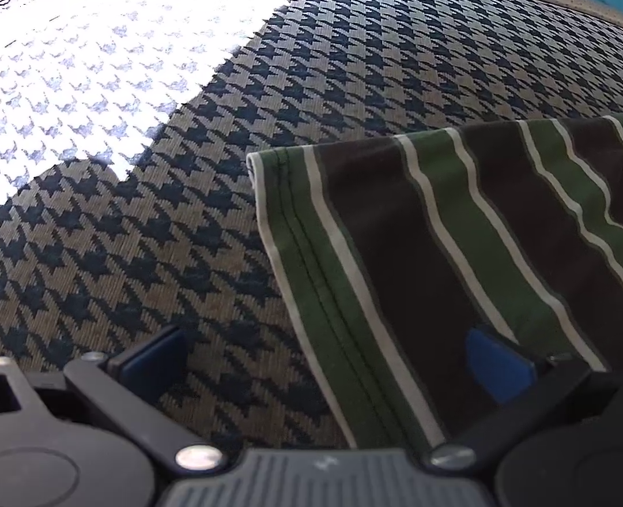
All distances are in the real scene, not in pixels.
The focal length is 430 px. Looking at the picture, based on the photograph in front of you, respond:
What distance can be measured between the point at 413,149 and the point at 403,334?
0.327 feet

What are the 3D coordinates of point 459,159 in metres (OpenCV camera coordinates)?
(0.075, -0.048, 0.207)

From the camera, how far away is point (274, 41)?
281 mm

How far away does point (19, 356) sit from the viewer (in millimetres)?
148

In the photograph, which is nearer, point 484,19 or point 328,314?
point 328,314

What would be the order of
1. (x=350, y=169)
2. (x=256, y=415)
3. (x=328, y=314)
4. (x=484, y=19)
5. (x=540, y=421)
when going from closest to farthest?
(x=540, y=421) < (x=256, y=415) < (x=328, y=314) < (x=350, y=169) < (x=484, y=19)

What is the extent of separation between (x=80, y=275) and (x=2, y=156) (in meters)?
0.12

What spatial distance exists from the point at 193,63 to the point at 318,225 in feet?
0.55

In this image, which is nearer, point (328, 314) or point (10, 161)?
point (328, 314)

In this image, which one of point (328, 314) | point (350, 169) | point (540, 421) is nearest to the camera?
point (540, 421)

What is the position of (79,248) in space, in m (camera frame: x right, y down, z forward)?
(-0.109, -0.001, 0.180)

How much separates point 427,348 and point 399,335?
0.01 m

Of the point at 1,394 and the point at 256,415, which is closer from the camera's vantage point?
the point at 1,394

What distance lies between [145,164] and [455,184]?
0.521 feet

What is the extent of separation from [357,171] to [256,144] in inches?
2.38

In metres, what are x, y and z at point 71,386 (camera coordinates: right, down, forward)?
(-0.053, 0.030, 0.081)

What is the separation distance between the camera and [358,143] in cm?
20.8

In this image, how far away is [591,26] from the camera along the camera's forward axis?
13.42 inches

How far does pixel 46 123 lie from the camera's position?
230 millimetres

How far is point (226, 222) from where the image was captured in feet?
0.64

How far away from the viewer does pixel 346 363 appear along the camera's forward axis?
151mm

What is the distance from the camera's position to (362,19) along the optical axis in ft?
0.99

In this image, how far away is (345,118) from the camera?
0.24 meters
